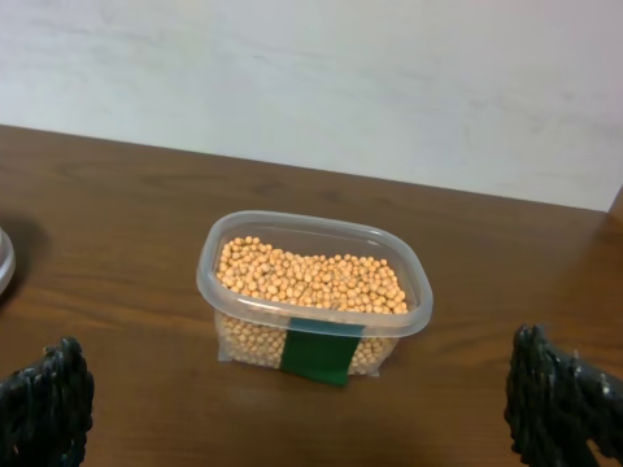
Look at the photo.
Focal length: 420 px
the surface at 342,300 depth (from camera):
0.297 m
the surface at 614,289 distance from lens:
0.496 m
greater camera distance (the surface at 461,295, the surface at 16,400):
The surface at 461,295
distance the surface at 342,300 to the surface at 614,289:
0.381 m
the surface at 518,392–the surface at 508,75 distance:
0.600 m
